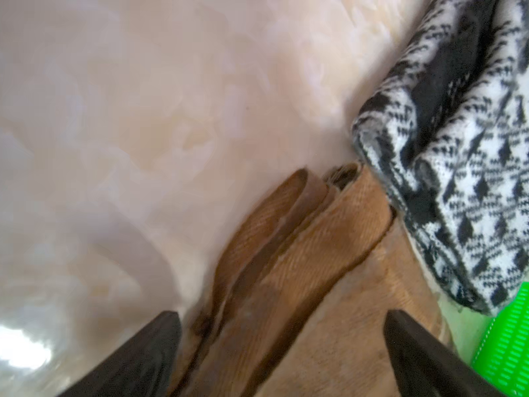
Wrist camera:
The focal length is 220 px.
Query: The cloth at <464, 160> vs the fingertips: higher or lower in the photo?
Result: Higher
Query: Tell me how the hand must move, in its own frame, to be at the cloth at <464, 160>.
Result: Right 0.125 meters, up 0.040 meters and forward 0.082 meters
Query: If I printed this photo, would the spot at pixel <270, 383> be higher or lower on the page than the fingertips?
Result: Lower
